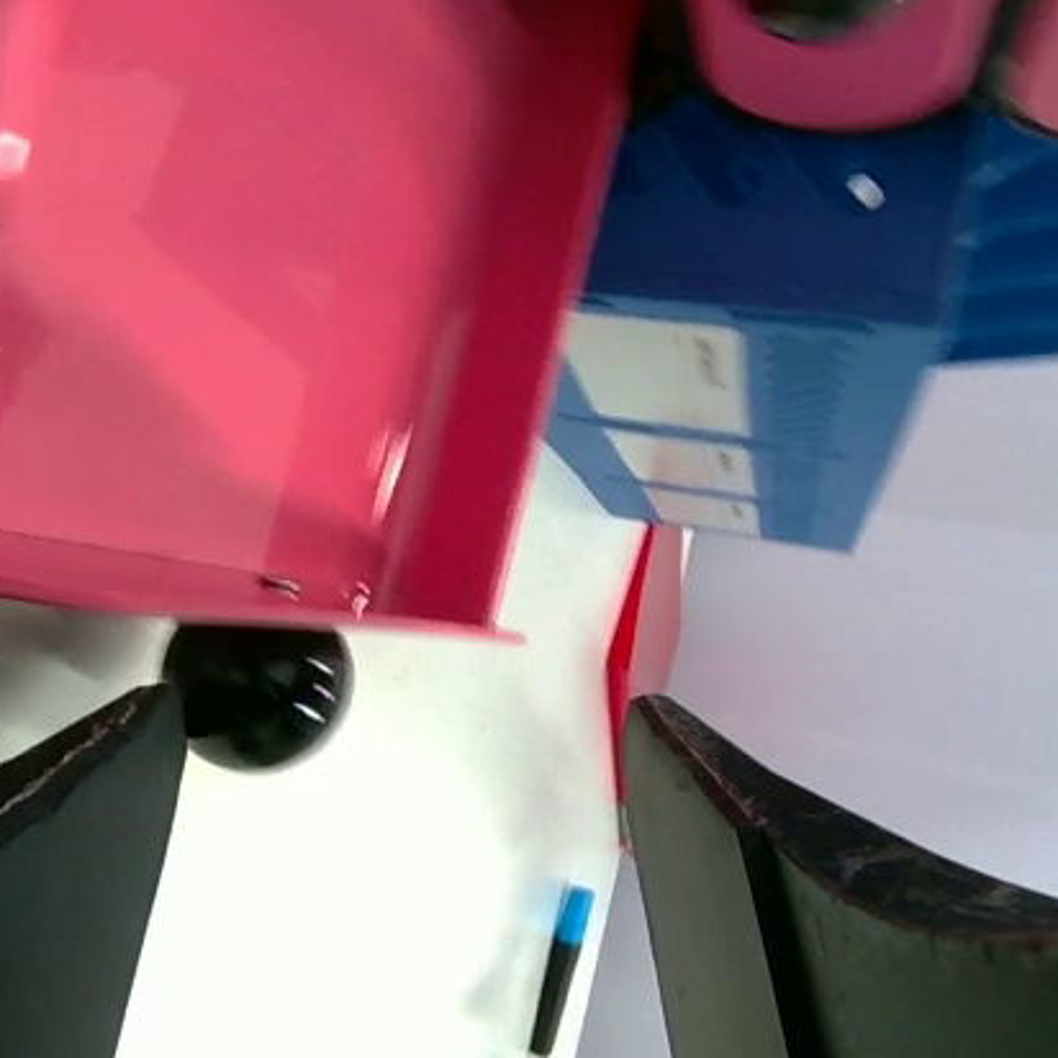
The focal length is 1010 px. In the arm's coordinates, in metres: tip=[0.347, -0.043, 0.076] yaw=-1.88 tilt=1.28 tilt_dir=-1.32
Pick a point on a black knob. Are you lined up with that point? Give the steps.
Black knob: pixel (255, 697)
Going straight down, the gripper lands at: (278, 693)
Gap right in the picture ~ -0.002 m
Gap up in the picture ~ 0.000 m
Picture right, in the arm's axes = (cos(yaw), sin(yaw)) = (cos(-1.88), sin(-1.88)) = (-0.304, -0.953)
Picture up, in the arm's axes = (-sin(yaw), cos(yaw)) = (0.953, -0.304)
Move = gap right * picture right + gap up * picture up = -0.002 * (-0.304, -0.953) + 0.000 * (0.953, -0.304) = (0.001, 0.002) m
New position = tip + move = (0.347, -0.043) + (0.001, 0.002) = (0.348, -0.041) m
Length of the move = sqrt(0.001**2 + 0.002**2) = 0.002 m
Lined up (within 0.02 m)? 0.002 < 0.02, so yes
